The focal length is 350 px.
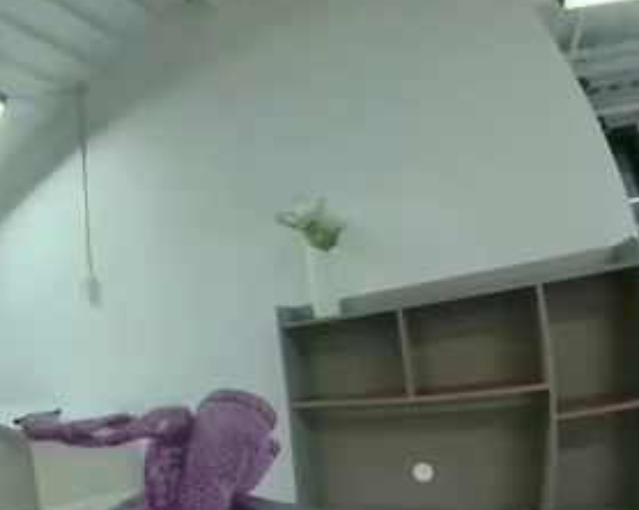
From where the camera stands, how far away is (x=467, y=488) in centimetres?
81.5

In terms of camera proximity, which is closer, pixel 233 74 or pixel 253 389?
pixel 253 389

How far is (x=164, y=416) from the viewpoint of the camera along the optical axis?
8.5 centimetres

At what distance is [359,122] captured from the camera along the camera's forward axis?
3.619 ft

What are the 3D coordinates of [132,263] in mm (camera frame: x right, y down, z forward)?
(-764, 15, 1304)

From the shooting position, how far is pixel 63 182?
1591 mm

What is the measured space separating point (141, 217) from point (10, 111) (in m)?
1.41

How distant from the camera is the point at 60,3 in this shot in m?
1.22

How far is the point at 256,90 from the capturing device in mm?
1245

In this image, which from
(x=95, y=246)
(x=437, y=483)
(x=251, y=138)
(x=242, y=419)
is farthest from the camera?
(x=95, y=246)

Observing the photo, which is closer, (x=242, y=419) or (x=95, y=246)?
(x=242, y=419)

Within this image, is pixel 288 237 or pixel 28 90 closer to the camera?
pixel 288 237

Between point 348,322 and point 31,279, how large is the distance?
1842mm

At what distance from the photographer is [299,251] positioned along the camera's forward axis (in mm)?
1085

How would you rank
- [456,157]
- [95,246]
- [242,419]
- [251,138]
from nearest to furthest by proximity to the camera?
1. [242,419]
2. [456,157]
3. [251,138]
4. [95,246]

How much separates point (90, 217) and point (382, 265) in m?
1.35

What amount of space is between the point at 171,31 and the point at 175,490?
6.340ft

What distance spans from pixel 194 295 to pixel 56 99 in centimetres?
170.7

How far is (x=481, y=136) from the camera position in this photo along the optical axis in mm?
988

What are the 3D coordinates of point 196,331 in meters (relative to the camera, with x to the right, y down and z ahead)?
(-0.420, 0.267, 1.145)

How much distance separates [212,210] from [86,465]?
1011mm

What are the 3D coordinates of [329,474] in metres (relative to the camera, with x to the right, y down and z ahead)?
(0.067, 0.622, 0.916)

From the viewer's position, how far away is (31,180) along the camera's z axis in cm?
173.5
